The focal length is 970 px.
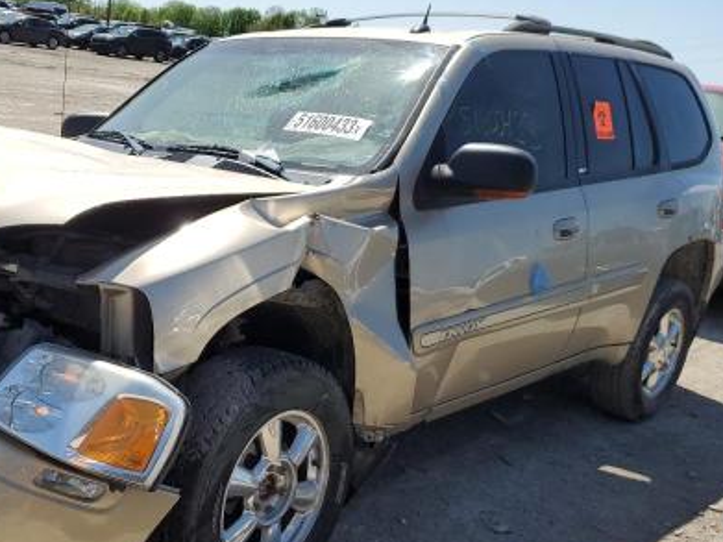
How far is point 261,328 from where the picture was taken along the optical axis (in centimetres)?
328

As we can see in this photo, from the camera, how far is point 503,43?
4091 mm

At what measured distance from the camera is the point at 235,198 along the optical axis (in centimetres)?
293

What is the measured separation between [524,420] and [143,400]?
3286 mm

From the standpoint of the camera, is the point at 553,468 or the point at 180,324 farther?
the point at 553,468

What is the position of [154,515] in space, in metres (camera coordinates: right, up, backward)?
(-0.54, -0.63, -2.47)

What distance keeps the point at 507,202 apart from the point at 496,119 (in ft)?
1.13

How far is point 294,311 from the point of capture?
3.17m

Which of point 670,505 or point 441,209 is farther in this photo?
point 670,505

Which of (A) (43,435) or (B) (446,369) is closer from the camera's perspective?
(A) (43,435)

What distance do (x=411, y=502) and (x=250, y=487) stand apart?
1.32 metres

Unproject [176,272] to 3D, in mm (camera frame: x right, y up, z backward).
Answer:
(-490, -4, -2557)

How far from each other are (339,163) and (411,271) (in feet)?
1.49

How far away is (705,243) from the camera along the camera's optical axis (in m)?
5.59

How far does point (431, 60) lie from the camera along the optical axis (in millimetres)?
3814

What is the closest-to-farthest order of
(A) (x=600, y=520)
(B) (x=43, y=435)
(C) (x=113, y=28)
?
1. (B) (x=43, y=435)
2. (A) (x=600, y=520)
3. (C) (x=113, y=28)

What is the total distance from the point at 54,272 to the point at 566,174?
2.40 m

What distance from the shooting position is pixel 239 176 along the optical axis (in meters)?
3.20

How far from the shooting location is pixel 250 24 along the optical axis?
72342mm

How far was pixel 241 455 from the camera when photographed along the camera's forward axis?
9.27ft

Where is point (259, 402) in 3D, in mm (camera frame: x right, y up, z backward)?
(-294, -380, -2793)

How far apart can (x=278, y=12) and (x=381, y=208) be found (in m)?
74.8

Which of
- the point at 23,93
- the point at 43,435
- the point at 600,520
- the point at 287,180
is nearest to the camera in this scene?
the point at 43,435
